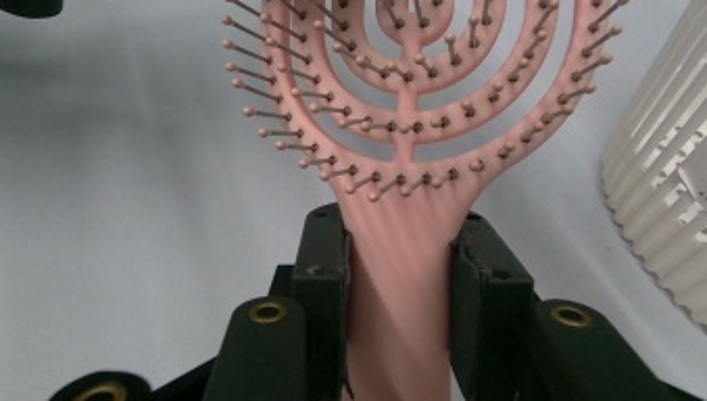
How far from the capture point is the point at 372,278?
84 millimetres

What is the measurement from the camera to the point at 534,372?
0.07m

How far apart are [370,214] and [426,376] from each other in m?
0.03

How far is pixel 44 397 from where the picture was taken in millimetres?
150

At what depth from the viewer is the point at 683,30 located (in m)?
0.15

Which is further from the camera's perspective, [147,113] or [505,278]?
[147,113]

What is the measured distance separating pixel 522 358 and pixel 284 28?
71mm

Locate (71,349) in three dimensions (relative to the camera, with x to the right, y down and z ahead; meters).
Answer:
(-0.101, 0.053, 0.159)

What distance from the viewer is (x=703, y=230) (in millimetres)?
147

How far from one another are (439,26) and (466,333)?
5.6cm

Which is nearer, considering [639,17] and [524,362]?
[524,362]

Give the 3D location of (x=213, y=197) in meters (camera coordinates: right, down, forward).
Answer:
(-0.061, -0.001, 0.197)

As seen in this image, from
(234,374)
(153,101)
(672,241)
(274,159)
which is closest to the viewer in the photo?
(234,374)

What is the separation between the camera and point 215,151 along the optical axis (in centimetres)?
21.2

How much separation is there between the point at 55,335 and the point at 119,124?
0.344 ft

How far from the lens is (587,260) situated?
0.18 m

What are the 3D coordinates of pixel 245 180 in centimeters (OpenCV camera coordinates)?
(-4.8, -0.9, 20.2)

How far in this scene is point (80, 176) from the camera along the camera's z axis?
0.20m

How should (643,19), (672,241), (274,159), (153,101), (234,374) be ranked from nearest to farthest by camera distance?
(234,374) → (672,241) → (274,159) → (153,101) → (643,19)

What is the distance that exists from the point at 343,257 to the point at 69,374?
0.13 metres

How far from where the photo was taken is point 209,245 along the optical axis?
18.4 cm

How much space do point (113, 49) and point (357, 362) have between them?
0.24 meters

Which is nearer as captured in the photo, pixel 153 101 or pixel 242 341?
pixel 242 341
